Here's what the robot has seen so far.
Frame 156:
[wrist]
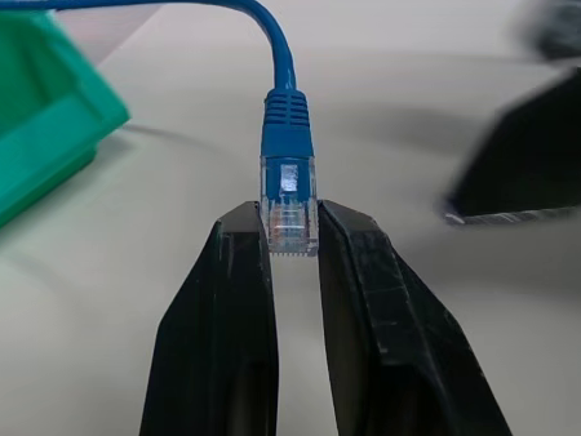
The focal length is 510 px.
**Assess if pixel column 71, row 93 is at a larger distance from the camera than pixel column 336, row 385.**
Yes.

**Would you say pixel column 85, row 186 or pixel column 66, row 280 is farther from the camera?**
When pixel column 85, row 186 and pixel column 66, row 280 are compared by camera distance, the farther is pixel column 85, row 186.

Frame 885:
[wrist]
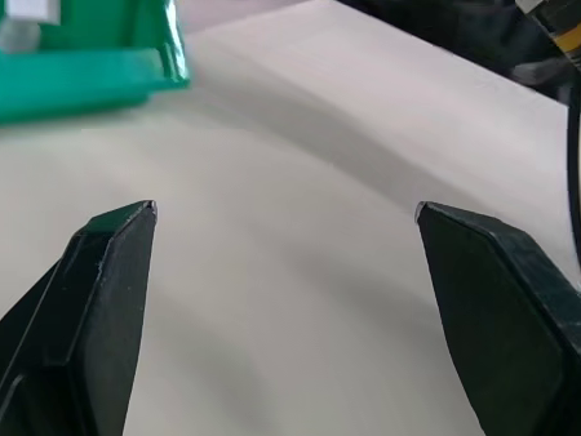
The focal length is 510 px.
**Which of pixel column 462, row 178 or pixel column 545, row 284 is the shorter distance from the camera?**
Of pixel column 462, row 178 and pixel column 545, row 284, nearest the camera position is pixel column 545, row 284.

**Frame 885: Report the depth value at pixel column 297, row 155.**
Seen from the camera, pixel column 297, row 155 lies at a depth of 321 mm.

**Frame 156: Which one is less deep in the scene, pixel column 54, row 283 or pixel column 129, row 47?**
Comparing how far pixel column 54, row 283 and pixel column 129, row 47 are from the camera, the nearer is pixel column 54, row 283.

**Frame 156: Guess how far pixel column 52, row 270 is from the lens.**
In camera coordinates, pixel column 52, row 270 has a depth of 208 mm.

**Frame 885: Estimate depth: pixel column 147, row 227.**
Pixel column 147, row 227 appears at a camera distance of 96 mm.

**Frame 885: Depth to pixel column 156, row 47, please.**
Relative to the camera, pixel column 156, row 47 sits at a depth of 290 mm.

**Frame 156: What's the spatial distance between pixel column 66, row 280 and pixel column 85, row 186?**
Going straight from pixel column 66, row 280 to pixel column 85, row 186 covers 62 mm.

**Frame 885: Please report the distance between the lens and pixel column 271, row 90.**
In camera coordinates, pixel column 271, row 90 has a depth of 381 mm.

